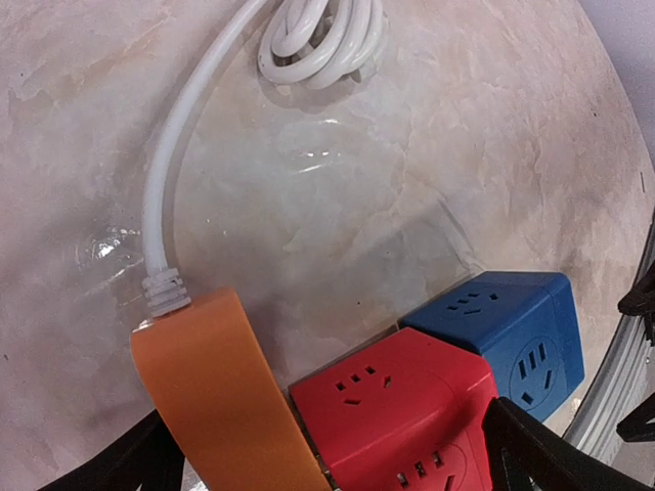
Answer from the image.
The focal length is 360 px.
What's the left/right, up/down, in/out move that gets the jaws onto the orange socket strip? 1.2in left, 0.9in up, 0.2in back
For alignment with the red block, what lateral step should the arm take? 0.7in right
